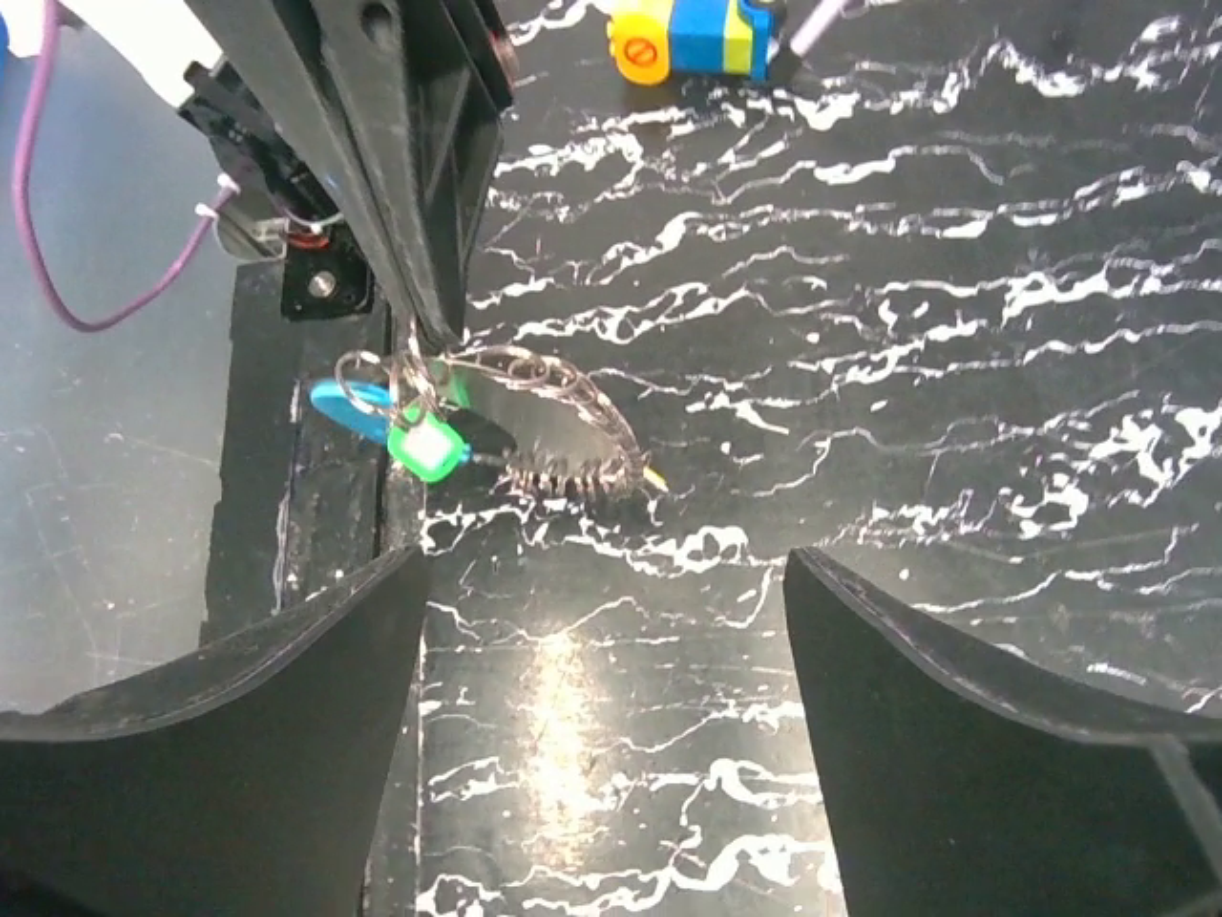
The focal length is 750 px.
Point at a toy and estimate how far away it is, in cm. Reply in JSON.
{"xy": [659, 37], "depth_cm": 51.0}
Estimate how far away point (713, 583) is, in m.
0.441
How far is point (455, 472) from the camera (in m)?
0.492
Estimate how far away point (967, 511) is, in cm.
42.8
